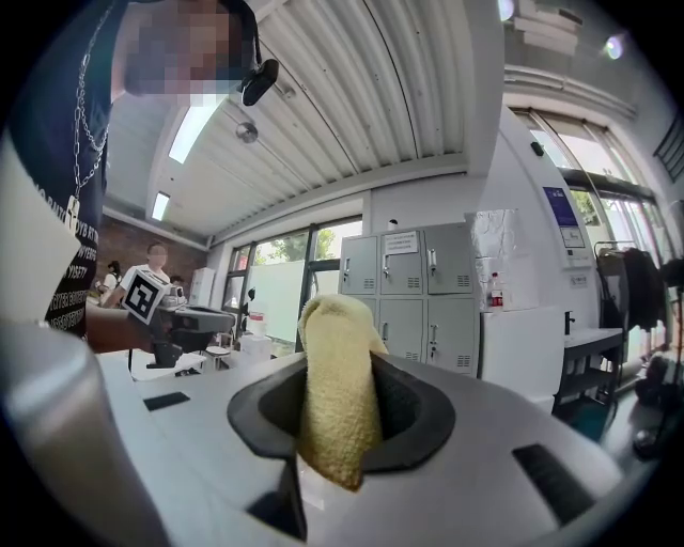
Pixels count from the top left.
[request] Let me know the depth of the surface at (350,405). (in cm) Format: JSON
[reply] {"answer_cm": 6}
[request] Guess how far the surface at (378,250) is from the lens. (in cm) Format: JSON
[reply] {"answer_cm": 112}
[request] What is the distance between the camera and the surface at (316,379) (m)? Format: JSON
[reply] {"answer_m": 0.07}
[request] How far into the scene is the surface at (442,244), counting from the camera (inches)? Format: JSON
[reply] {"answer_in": 36}
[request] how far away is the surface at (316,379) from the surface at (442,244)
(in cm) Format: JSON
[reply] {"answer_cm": 108}
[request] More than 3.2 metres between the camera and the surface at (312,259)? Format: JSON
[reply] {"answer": false}
